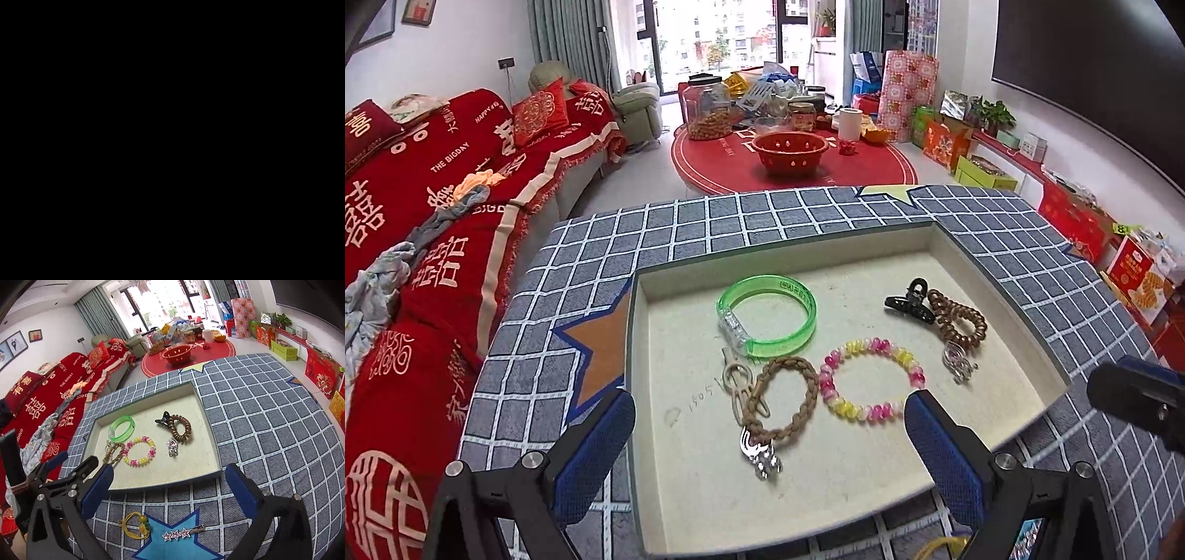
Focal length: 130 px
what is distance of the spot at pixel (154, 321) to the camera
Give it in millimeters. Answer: 3315mm from the camera.
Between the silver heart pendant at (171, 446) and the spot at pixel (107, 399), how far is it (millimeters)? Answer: Around 384mm.
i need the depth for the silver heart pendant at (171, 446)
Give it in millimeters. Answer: It's roughly 227mm from the lens.
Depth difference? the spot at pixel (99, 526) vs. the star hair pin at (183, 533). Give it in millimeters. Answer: Estimated 42mm.
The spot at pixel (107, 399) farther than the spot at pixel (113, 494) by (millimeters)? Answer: My estimate is 264mm.
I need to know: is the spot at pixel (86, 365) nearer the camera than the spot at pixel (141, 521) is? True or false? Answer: False
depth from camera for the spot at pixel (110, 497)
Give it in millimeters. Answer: Roughly 213mm from the viewpoint.
